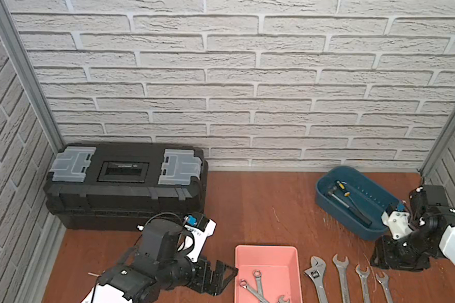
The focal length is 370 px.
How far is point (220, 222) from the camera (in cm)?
109.9
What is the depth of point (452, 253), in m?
0.590
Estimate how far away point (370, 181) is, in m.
1.120
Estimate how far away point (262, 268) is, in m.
0.998
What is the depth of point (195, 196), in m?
0.946
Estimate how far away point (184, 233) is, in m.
0.662
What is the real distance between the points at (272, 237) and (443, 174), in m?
0.598
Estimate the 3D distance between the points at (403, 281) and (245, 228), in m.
0.445
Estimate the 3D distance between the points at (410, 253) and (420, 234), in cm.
7.5
